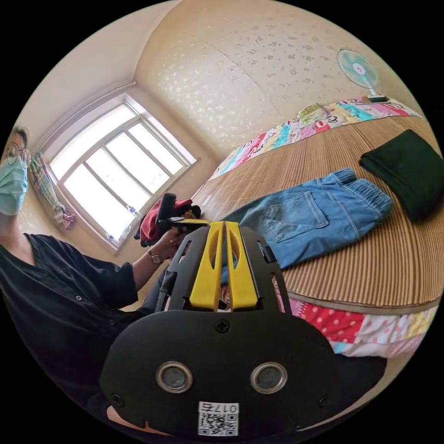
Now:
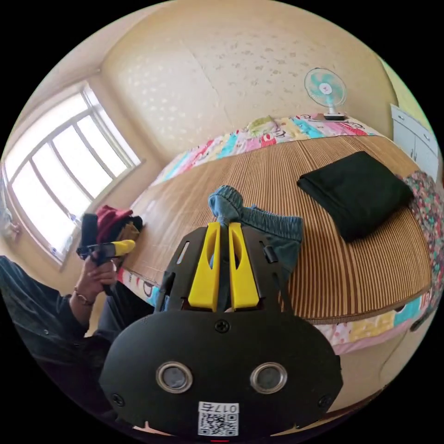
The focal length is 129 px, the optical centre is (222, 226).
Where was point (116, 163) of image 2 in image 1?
[172, 163]
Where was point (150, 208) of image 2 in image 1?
[208, 199]
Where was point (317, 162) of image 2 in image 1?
[374, 142]
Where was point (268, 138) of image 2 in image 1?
[321, 125]
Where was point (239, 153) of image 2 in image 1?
[295, 142]
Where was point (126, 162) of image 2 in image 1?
[182, 161]
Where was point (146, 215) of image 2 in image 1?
[205, 205]
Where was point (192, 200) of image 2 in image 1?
[252, 188]
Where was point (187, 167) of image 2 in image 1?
[242, 160]
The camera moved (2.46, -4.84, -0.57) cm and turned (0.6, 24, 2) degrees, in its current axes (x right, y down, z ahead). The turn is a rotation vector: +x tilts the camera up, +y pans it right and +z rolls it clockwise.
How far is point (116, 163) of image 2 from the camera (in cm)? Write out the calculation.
Same point in image 1: (172, 163)
Lens distortion: too large to triangulate
Estimated depth ≈ 136.8 cm
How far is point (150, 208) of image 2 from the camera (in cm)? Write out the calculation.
Same point in image 1: (208, 199)
Lens distortion: too large to triangulate
Estimated depth ≈ 78.6 cm
